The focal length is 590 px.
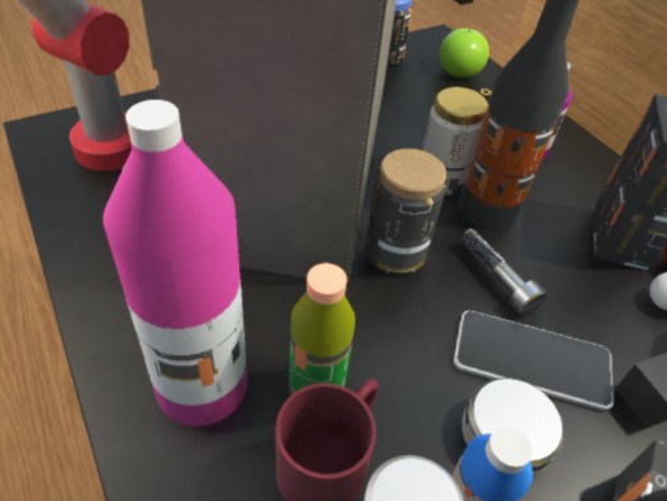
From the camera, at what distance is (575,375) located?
599mm

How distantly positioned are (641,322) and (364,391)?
0.357 metres

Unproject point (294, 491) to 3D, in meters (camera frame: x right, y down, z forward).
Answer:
(-0.031, 0.191, 0.471)

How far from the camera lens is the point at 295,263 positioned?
2.148ft

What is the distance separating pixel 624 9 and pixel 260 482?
0.975m

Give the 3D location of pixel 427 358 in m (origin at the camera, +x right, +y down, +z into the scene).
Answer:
(0.096, 0.111, 0.609)

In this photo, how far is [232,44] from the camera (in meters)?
0.470

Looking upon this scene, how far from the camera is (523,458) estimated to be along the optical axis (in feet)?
1.389

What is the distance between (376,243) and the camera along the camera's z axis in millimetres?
657

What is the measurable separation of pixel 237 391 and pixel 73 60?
1.366ft

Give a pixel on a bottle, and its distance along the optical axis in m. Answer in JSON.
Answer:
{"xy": [321, 331], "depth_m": 0.465}

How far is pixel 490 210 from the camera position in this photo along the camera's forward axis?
72.1 centimetres

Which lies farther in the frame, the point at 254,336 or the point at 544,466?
the point at 254,336

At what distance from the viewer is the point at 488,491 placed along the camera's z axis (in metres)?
0.439

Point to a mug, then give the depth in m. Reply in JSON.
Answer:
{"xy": [325, 446], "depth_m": 0.534}

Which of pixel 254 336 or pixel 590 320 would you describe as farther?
pixel 590 320

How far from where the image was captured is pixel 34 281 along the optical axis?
1746mm

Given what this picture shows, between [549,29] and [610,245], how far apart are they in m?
0.272

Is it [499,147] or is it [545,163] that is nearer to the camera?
[499,147]
